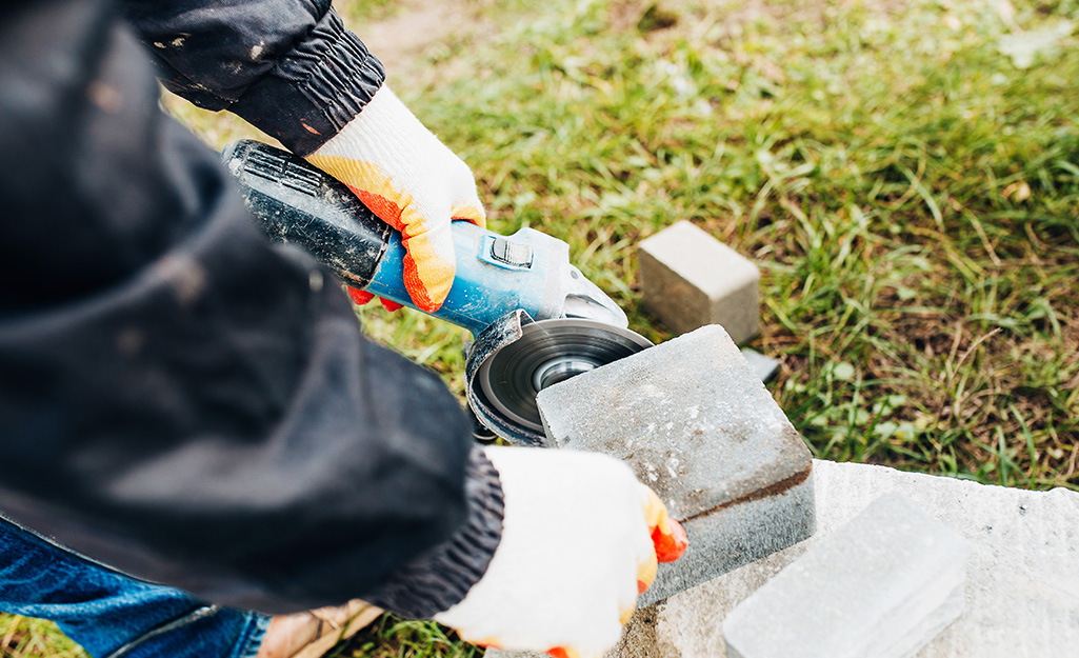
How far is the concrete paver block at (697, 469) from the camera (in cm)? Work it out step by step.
Endpoints: (639, 352), (731, 570)
Real size ≈ 13.2 cm
Apparent size = sqrt((731 - 639)^2 + (570 - 352)^2) = 237 px
Focal length ≈ 1290 px
Distance = focal length * real size / apparent size = 1290 * 13.2 / 237 = 71.8 cm
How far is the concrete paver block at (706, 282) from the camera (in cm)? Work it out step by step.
Endpoints: (685, 220), (685, 332)
Real size ≈ 8.5 cm
Apparent size = 332 - 220 = 112 px
Distance = focal length * real size / apparent size = 1290 * 8.5 / 112 = 97.9 cm
